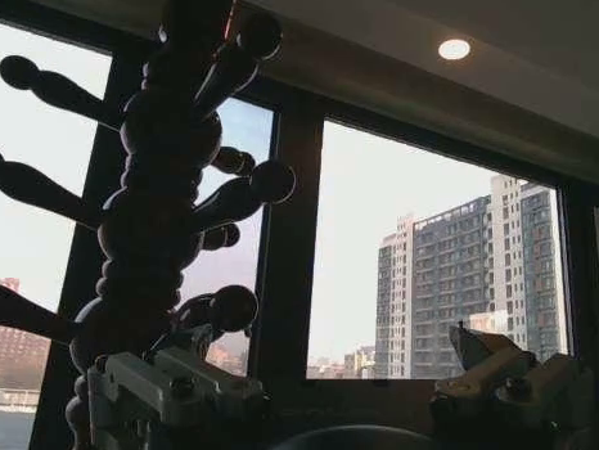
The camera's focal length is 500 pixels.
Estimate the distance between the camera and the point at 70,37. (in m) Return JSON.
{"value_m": 1.33}
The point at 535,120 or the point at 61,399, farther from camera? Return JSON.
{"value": "point at 535,120"}
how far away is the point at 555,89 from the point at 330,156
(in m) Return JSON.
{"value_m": 0.68}
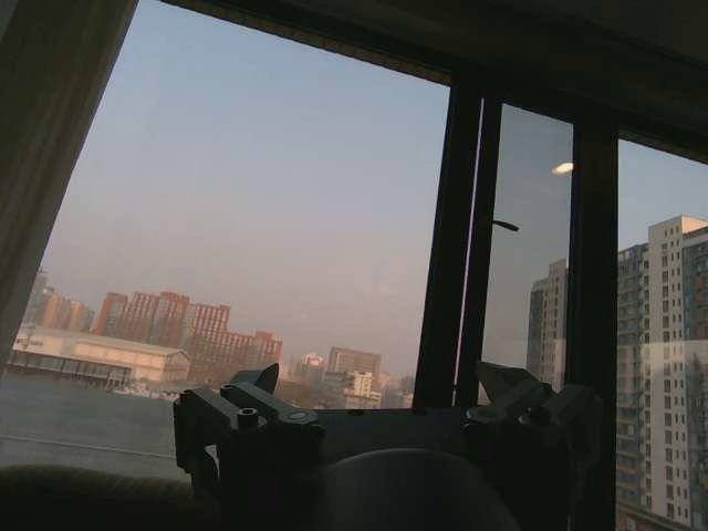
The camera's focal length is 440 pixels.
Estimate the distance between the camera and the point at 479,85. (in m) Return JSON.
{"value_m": 1.53}
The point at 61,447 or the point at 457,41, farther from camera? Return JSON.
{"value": "point at 457,41"}
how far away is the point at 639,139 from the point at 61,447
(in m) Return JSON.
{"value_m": 2.09}
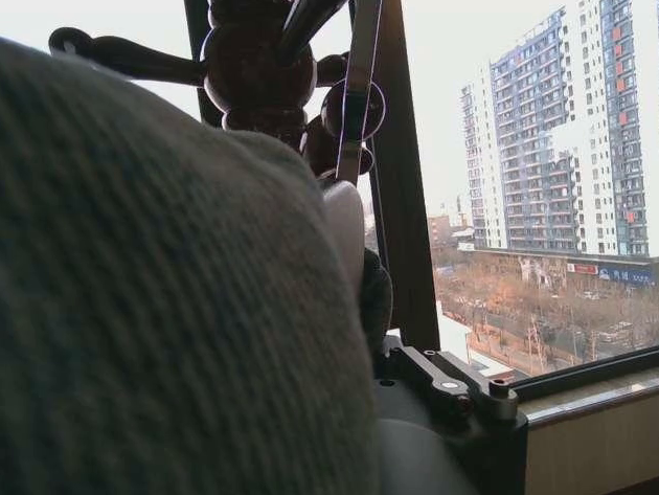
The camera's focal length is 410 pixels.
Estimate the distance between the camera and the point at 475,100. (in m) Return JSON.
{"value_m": 1.32}
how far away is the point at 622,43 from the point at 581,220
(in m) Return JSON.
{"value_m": 0.64}
